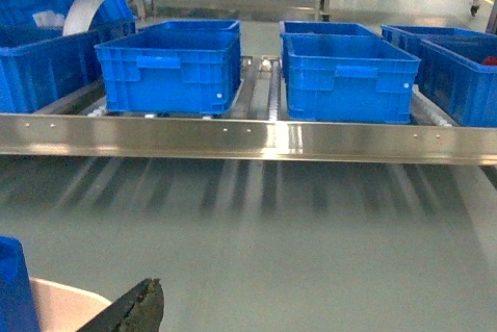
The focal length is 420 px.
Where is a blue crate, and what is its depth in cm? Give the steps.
Pixel: (344, 77)
Endpoints: (288, 76), (413, 81)
Size in pixels = sqrt((413 - 288)**2 + (81 - 76)**2) = 125 px
Physical size ~ 30.7 cm
Distance from the camera = focal length * physical size / size in pixels = 420 * 30.7 / 125 = 103.2 cm
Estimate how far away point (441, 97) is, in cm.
123.0
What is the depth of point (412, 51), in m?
1.457
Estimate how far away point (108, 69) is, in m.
1.030
